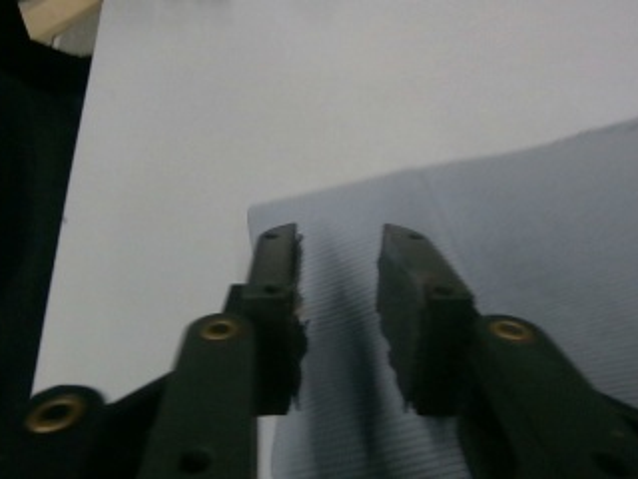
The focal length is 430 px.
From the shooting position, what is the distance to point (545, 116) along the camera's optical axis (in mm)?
177

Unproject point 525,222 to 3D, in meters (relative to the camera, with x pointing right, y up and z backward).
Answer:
(0.066, 0.005, -0.143)

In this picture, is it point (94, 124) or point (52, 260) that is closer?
point (52, 260)

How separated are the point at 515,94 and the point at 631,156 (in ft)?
0.163

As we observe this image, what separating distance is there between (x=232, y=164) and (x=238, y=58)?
70 mm

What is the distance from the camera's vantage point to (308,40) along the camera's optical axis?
222 mm

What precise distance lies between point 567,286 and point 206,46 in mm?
206

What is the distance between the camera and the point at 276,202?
0.174 m

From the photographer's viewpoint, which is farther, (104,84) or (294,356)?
(104,84)

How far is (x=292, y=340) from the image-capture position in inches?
3.19

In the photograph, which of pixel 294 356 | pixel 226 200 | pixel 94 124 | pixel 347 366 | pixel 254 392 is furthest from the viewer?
pixel 94 124

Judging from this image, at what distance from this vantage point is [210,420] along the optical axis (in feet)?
0.176

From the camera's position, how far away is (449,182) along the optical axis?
167 millimetres

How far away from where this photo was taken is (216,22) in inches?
9.47

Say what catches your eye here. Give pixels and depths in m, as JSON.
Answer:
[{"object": "cloth", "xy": [571, 230], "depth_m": 0.134}]

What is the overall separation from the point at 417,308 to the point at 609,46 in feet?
0.594

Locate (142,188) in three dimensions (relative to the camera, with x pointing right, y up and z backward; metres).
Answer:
(-0.078, 0.023, -0.188)

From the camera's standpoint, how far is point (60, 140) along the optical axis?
0.221m
